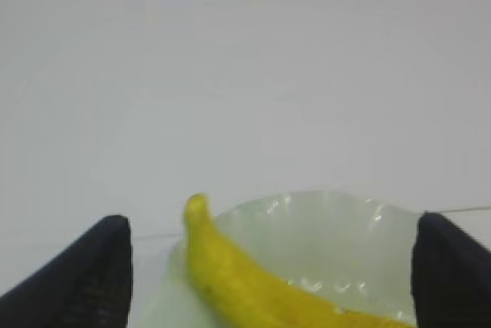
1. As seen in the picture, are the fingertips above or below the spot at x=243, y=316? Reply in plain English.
The fingertips appear above the spot at x=243, y=316 in the picture.
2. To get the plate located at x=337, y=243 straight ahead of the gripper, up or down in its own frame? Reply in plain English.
To aim directly at the plate located at x=337, y=243, the end effector must shift, in its own frame, down.
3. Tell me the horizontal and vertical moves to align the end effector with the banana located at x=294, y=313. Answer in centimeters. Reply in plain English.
Adjust 1.6 cm to the right and 14.9 cm down.
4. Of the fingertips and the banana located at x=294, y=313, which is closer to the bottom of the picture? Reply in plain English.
The banana located at x=294, y=313 is nearer the bottom of the picture than the fingertips.
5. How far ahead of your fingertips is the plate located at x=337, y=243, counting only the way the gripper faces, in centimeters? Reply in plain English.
Around 21.4 cm forward.
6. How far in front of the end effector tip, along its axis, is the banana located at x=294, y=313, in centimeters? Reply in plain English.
Something like 14.8 cm.
